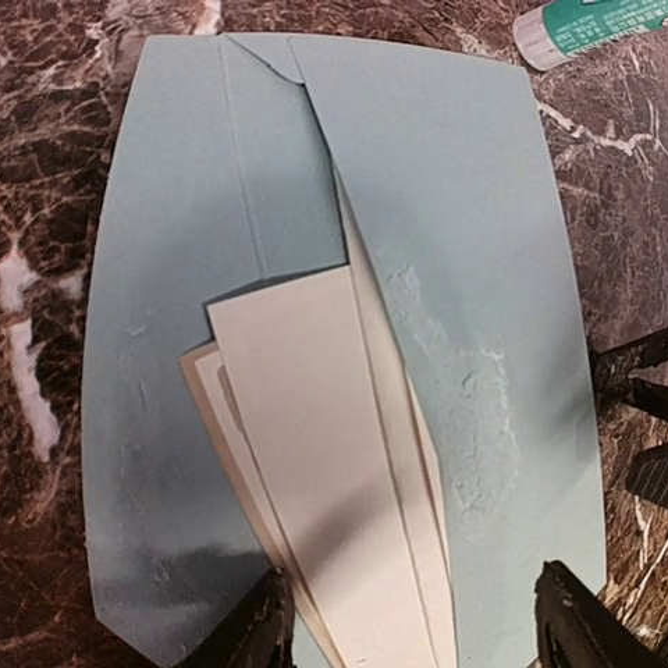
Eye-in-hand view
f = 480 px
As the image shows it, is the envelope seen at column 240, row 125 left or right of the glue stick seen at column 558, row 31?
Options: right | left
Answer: left
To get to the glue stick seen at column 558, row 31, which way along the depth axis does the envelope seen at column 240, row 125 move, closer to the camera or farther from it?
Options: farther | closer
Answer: farther
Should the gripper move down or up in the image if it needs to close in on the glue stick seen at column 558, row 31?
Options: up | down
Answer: up
